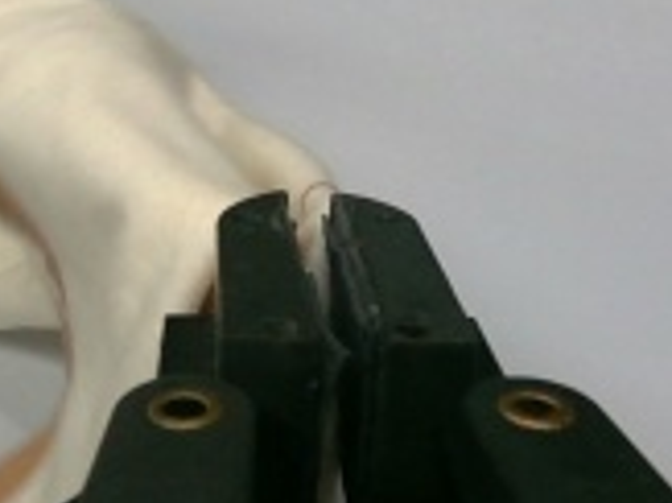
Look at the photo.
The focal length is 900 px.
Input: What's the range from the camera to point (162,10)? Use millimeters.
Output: ~394 mm
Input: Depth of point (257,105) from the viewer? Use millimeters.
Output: ~340 mm
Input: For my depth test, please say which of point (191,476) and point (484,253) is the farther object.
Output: point (484,253)
